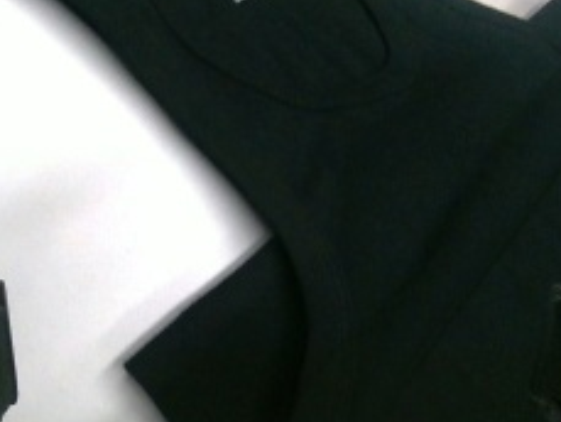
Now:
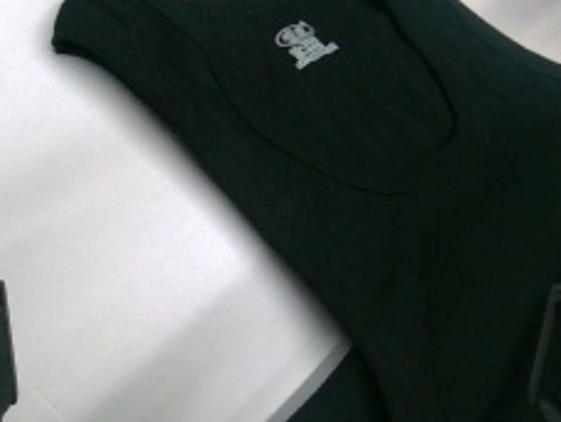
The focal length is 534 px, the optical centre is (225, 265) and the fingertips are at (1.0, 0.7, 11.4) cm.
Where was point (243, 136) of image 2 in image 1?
[177, 53]
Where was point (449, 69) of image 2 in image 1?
[384, 9]
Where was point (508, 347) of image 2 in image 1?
[424, 240]
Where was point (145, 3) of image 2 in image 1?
out of view
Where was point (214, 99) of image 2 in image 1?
[150, 20]
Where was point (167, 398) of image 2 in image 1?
[90, 273]
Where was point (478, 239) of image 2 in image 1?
[402, 149]
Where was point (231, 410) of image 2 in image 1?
[153, 286]
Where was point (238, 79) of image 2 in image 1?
[176, 6]
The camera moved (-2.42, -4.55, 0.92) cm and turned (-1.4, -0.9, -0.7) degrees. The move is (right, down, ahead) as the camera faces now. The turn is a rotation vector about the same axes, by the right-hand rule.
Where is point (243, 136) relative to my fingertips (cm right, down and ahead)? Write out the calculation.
In image 1: (177, 53)
Lens distortion: small
With the camera's turn undone = (177, 53) rotated by (1.4, 0.9, 0.7) degrees = (188, 37)
Disparity in y = 37 - 136 = -99 px
Pixels from centre = 37 - 265 = -228 px
Depth = (focal length × move down - pixels from centre × move ahead) / disparity = (534 × (-4.55) - (-228) × 0.92) / (-99) = (-2429.7 - (-209.76)) / (-99) = -2219.94 / (-99) = 22.4 cm
Right of the camera = (x - centre x) × depth / focal length = (243 - 225) × 22.4 / 534 = 0.8 cm
Down from the camera = (y - centre y) × depth / focal length = (136 - 265) × 22.4 / 534 = -5.4 cm
Offset = (right, down, depth) - fingertips = (0.8, -5.4, 22.4) - (1.0, 0.7, 11.4) = (-0.2, -6.1, 11.0) cm
Is that point where the fingertips would close? no
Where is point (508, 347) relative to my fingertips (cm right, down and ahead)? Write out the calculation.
In image 1: (424, 240)
Lens distortion: small
With the camera's turn undone = (424, 240) rotated by (1.4, 0.9, 0.7) degrees = (434, 229)
Disparity in y = 229 - 347 = -118 px
Pixels from centre = 229 - 265 = -36 px
Depth = (focal length × move down - pixels from centre × move ahead) / disparity = (534 × (-4.55) - (-36) × 0.92) / (-118) = (-2429.7 - (-33.12)) / (-118) = -2396.58 / (-118) = 20.3 cm
Right of the camera = (x - centre x) × depth / focal length = (508 - 225) × 20.3 / 534 = 10.8 cm
Down from the camera = (y - centre y) × depth / focal length = (347 - 265) × 20.3 / 534 = 3.1 cm
Offset = (right, down, depth) - fingertips = (10.8, 3.1, 20.3) - (1.0, 0.7, 11.4) = (9.8, 2.4, 8.9) cm
Is that point where the fingertips would close? no
